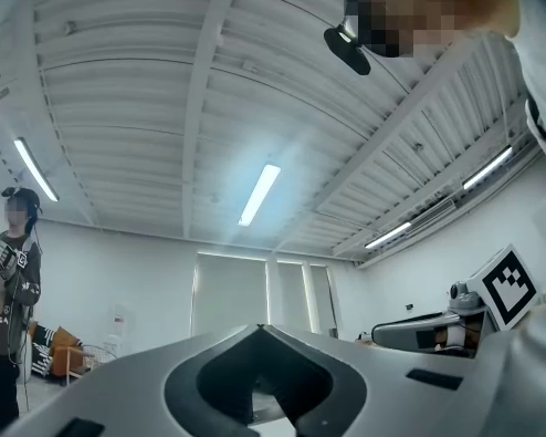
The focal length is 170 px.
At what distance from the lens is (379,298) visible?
13.564 ft

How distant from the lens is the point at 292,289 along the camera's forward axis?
366.8cm

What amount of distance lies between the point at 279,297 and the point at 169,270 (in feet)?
7.614

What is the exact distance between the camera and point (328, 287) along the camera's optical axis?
4.152 meters

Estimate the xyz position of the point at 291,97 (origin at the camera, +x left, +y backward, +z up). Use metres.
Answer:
(-0.181, -1.448, 1.157)

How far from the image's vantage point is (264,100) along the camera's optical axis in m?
1.447

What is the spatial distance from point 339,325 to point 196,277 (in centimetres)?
362.2

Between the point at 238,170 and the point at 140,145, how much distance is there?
1.222 meters

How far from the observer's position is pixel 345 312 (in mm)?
3811

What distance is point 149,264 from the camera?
99.50 inches

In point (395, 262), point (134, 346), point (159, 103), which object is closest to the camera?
point (159, 103)

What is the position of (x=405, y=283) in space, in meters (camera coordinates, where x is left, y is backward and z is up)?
(-3.566, -3.594, -1.622)

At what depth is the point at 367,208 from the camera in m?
3.015

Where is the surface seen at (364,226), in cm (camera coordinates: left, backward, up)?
(-204.2, -349.8, -13.4)

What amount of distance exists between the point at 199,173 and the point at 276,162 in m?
0.999

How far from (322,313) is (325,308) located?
0.615 feet

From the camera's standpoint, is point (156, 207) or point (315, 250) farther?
point (315, 250)

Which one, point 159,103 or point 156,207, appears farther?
point 156,207

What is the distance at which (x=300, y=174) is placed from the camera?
2263 mm

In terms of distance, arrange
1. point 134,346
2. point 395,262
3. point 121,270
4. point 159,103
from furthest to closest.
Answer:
point 395,262, point 121,270, point 134,346, point 159,103

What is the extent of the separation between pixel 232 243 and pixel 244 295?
3.644ft

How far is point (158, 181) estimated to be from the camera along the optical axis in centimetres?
204.7

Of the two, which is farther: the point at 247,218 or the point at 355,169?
the point at 247,218
